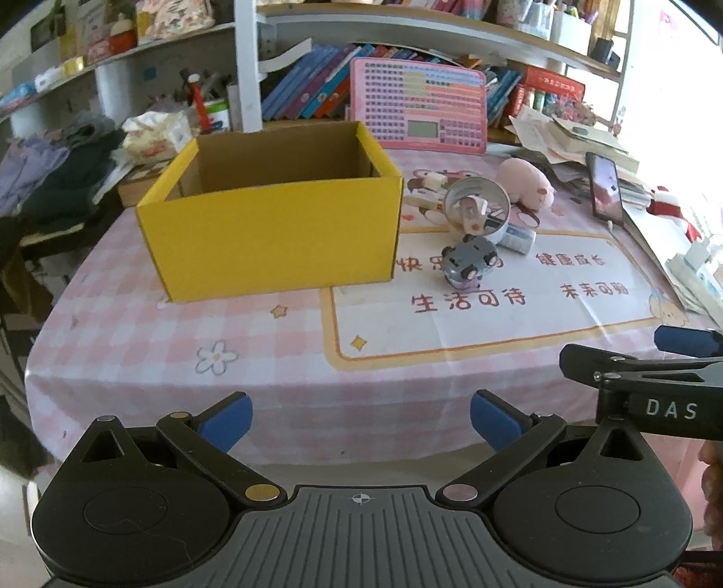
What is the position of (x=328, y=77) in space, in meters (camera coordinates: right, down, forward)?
(-0.078, -0.532, 0.629)

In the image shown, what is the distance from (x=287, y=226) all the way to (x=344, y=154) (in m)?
0.215

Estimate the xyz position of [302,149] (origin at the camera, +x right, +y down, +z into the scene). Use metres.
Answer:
(-0.082, -0.223, 0.421)

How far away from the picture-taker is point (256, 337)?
29.3cm

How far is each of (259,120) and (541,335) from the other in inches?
26.21

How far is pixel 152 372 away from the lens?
0.846ft

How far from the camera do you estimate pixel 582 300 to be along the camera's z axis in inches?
13.79

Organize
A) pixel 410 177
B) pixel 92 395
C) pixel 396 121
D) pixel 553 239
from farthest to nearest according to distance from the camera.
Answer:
pixel 396 121 > pixel 410 177 > pixel 553 239 > pixel 92 395

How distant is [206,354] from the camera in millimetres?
277

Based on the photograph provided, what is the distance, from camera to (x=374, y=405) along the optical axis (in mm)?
282

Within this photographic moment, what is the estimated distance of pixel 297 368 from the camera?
274mm

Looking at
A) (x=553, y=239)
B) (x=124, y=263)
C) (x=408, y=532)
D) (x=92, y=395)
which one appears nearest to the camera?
(x=408, y=532)

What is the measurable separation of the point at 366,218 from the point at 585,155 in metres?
0.570

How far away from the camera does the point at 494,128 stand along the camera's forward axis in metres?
0.731

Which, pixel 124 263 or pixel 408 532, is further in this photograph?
pixel 124 263

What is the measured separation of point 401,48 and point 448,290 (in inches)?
24.78

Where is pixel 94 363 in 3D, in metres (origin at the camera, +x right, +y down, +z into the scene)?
(-0.268, 0.051, 0.257)

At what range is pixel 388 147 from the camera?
660 mm

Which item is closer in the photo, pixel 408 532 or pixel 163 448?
pixel 408 532

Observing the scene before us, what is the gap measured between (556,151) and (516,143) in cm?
16.5

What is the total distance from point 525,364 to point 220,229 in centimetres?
29.9

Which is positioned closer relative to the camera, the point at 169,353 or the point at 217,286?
the point at 169,353

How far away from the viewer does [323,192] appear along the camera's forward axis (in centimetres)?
26.2
